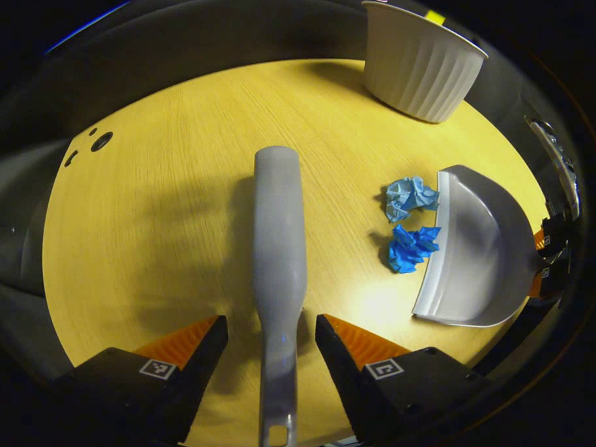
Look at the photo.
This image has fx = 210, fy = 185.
### Can you tell if the spot at (261, 284) is closer to the camera than the spot at (442, 167)? Answer yes or no.
Yes

### What is the distance between the camera and the spot at (108, 274)? [centimetres] A rough figure will do. Reply in plain English.
Close to 13 centimetres.

### What is the range offset of the spot at (212, 158) behind the spot at (301, 354)? [centimetres] A rough figure will do. Reply in plain English.
Something like 5 centimetres.

### At what distance from the camera does the spot at (407, 299) appear? [centimetres] A rough figure will do. Reply in plain English.
That's 17 centimetres.

### Tell me if the spot at (321, 150) is nearer to the camera than 10 centimetres. Answer yes or no.
No

### How far is the spot at (407, 299) away from the spot at (442, 167)? [centimetres] A rough figure will do. Reply in plain English.
I get 20 centimetres.

